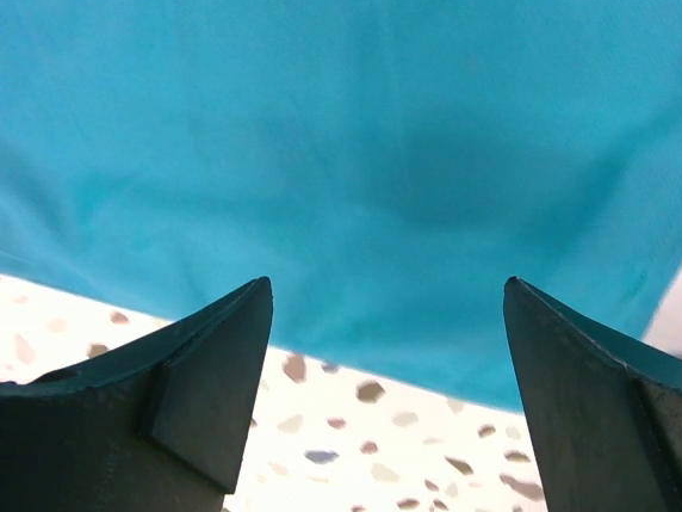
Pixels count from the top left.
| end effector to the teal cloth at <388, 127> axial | 0.061 metres |
